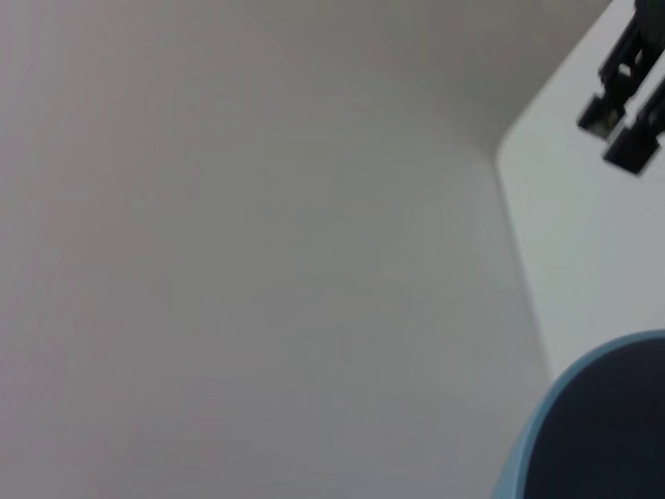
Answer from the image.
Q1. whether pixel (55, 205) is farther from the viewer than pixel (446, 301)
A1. no

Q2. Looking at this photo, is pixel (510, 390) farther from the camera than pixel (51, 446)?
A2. yes

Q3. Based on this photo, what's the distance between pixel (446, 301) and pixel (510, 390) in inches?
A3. 3.5

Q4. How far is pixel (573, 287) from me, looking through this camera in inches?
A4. 21.4

